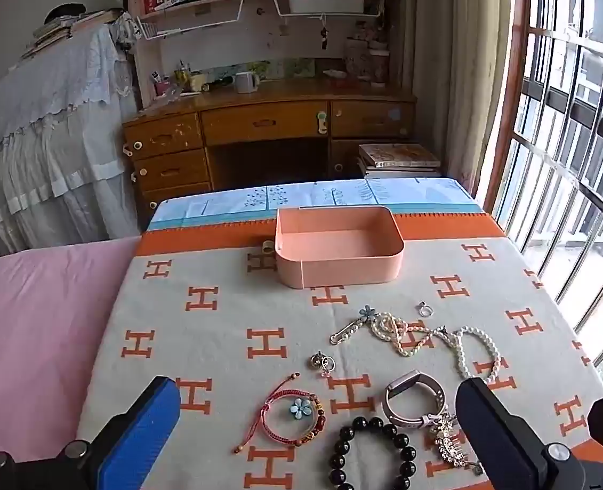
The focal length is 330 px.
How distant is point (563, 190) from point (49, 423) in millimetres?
1397

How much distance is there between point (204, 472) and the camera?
0.250 meters

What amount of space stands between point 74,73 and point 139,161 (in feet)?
1.833

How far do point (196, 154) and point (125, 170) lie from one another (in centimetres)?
38.5

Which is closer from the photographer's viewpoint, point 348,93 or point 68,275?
point 68,275

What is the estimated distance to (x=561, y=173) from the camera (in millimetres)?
693

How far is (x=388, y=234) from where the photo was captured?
1.627 ft

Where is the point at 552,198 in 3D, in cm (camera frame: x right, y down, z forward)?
(76.5, -17.4, 79.0)

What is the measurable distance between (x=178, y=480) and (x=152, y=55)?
1.724 m

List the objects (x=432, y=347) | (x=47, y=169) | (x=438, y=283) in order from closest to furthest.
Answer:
(x=432, y=347)
(x=438, y=283)
(x=47, y=169)

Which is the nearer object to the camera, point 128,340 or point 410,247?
point 128,340

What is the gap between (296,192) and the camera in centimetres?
66.4

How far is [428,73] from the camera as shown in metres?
1.076

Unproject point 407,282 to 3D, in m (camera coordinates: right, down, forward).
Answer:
(0.147, 0.051, 0.439)

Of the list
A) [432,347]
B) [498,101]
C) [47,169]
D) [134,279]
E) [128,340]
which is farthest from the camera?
[47,169]

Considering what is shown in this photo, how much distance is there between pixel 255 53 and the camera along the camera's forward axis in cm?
148.8

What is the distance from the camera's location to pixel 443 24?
850 millimetres

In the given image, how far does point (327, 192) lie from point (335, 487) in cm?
53.3

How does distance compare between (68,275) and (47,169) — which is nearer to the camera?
(68,275)

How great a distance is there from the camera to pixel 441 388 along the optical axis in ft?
0.960

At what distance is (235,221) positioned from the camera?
23.22 inches

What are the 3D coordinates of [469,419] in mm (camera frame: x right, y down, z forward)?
(56, 57, 87)

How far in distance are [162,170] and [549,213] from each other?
1466mm
